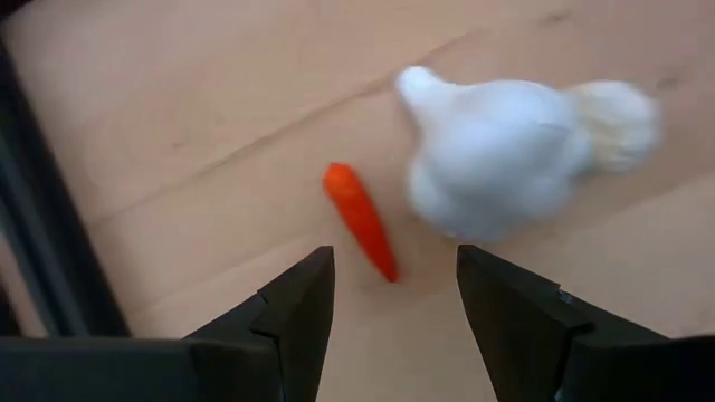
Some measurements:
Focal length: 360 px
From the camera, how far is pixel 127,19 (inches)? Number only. 6.5
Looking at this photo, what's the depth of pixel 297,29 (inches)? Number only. 6.1
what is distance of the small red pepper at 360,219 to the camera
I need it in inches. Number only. 5.8
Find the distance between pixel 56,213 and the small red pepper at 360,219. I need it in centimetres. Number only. 13.9
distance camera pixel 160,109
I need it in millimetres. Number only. 164
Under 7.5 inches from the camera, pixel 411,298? Yes
